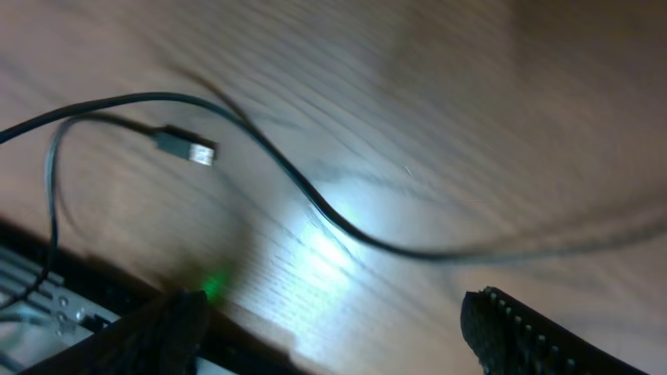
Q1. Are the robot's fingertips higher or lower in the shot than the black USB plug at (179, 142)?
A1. lower

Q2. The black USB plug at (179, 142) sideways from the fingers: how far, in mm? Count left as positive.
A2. +102

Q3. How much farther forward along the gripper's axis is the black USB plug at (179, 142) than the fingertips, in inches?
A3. 5.5

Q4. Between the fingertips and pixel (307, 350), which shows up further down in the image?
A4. pixel (307, 350)

